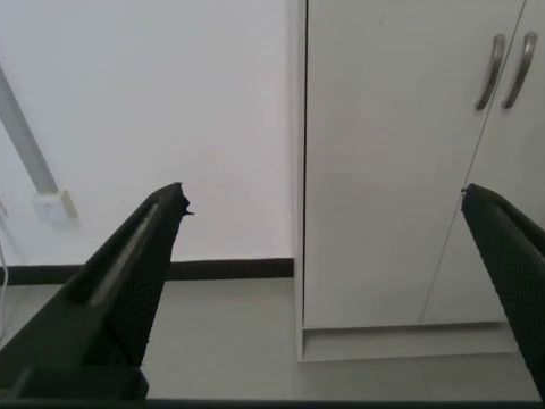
Input: Determine whether the cabinet at pixel (390, 205) or the handles at pixel (495, 68) is closer to the camera.
Output: handles
Input: Determine whether point (414, 117) or point (481, 372) is closer to the camera.
Output: point (414, 117)
Input: Determine whether point (269, 236) or point (396, 223) is closer to the camera.
Output: point (396, 223)
Input: Determine whether point (385, 63) or point (18, 85) is closer to the camera.
Output: point (385, 63)
Input: camera to point (542, 189) distance pls
(in cm) Just the number.
Output: 50.2
Input: What's the straight distance from the handles at pixel (495, 68) over to point (385, 63)? (in cm) Just the number.
Output: 12.6
